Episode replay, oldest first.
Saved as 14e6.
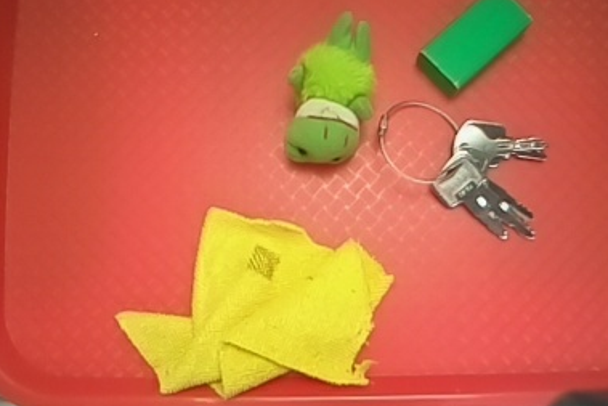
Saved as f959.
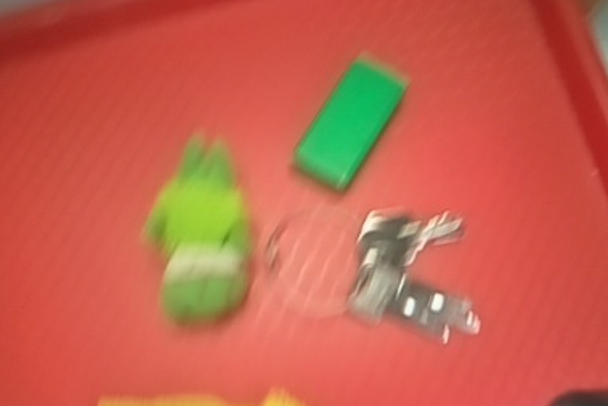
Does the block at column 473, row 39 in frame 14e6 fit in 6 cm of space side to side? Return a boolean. True
